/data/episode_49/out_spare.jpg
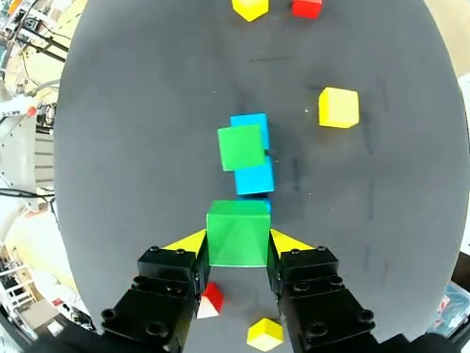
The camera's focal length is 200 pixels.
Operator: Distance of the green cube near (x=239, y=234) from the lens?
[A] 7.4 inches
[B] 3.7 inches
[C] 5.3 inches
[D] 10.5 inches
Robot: [B]
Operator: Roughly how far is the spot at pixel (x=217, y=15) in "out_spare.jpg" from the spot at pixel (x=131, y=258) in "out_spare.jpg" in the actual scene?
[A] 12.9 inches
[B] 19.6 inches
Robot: [A]
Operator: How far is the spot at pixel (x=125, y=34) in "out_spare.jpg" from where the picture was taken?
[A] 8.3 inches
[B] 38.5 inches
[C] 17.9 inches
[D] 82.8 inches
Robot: [A]
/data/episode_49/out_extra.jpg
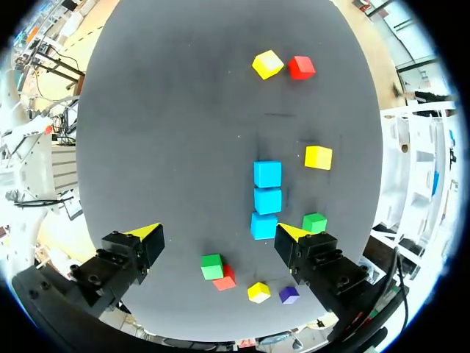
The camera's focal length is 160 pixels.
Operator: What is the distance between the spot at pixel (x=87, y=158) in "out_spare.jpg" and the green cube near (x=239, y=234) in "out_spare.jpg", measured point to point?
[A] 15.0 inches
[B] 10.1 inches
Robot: [B]
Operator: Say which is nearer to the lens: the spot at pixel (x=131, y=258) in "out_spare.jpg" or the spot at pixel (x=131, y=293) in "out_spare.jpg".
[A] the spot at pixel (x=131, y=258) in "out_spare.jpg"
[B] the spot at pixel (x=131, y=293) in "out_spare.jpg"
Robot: [B]
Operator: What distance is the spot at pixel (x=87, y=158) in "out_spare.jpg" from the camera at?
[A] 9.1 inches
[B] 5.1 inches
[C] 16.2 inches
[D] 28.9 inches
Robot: [A]
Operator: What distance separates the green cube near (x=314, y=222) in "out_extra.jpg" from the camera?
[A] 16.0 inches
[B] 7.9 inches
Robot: [B]
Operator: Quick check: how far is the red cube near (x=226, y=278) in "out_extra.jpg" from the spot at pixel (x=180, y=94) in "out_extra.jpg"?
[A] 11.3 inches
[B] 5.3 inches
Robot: [A]
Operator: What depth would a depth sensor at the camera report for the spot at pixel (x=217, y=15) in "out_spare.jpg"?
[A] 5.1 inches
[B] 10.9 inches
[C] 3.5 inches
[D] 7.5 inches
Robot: [D]
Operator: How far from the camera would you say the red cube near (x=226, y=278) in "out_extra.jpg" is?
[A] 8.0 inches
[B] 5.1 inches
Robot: [A]
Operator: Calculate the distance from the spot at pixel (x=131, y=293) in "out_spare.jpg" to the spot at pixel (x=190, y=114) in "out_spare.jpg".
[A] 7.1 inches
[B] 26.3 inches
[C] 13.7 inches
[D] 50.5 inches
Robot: [A]
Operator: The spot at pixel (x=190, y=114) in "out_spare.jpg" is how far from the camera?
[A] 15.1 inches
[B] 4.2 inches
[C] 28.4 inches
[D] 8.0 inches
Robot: [D]
